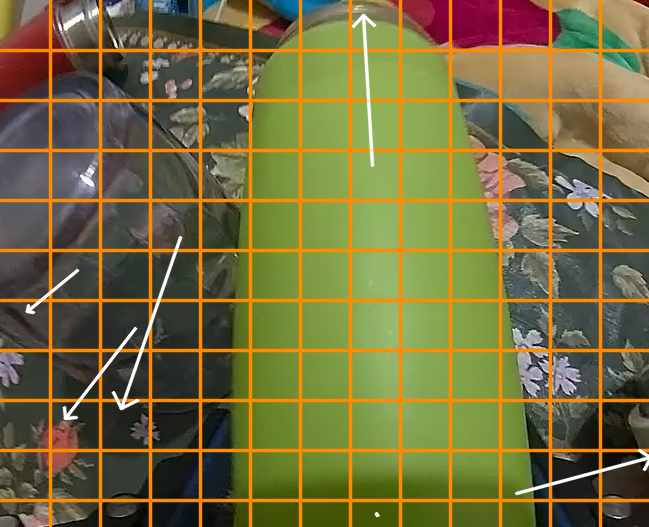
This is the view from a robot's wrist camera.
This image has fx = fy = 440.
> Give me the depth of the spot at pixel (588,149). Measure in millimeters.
282
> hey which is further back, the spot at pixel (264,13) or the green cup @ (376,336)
spot at pixel (264,13)
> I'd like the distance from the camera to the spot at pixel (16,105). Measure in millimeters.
83
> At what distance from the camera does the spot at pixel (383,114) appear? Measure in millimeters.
94
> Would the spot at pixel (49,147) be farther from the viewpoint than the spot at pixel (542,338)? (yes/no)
No.
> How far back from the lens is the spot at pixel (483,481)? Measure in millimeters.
65
